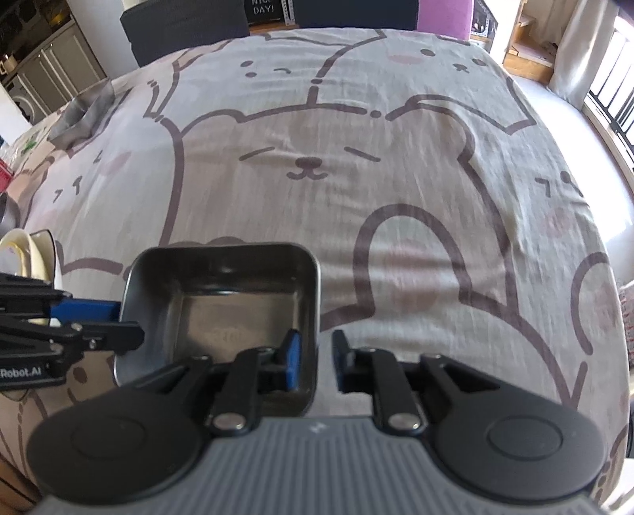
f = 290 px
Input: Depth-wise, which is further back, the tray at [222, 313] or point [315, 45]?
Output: Point [315, 45].
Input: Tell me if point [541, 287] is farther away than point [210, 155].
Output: No.
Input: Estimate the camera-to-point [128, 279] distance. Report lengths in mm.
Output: 176 mm.
